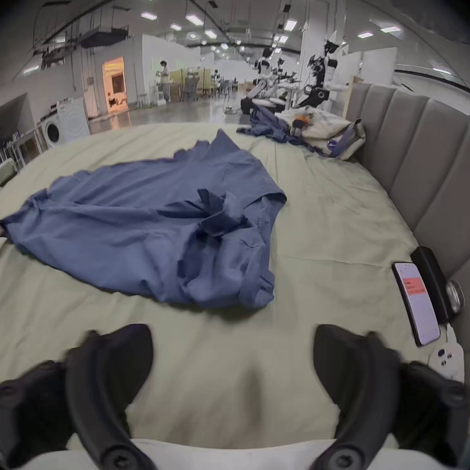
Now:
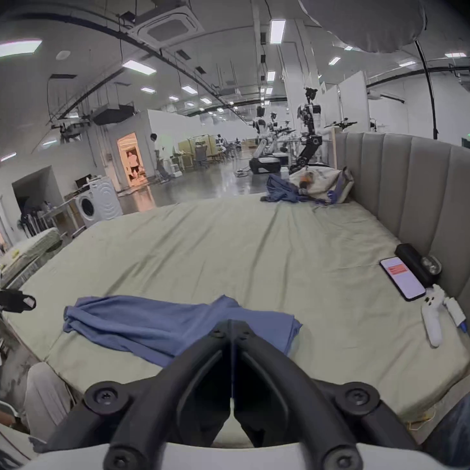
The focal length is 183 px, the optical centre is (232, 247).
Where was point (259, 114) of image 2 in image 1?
[265, 54]
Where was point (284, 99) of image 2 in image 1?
[298, 53]
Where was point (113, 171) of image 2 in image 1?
[93, 95]
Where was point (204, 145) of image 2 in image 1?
[197, 77]
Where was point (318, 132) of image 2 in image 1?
[328, 86]
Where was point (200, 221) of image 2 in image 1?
[146, 145]
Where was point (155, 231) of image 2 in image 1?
[90, 158]
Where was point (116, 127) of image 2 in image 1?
[104, 50]
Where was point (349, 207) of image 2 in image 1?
[353, 168]
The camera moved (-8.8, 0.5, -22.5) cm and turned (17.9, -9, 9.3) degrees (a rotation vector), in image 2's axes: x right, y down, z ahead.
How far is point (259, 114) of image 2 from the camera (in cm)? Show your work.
In image 1: (265, 54)
Lens distortion: too large to triangulate
Depth ~ 337.5 cm
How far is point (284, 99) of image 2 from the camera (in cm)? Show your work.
In image 1: (298, 53)
Lens distortion: too large to triangulate
Depth ~ 527.3 cm
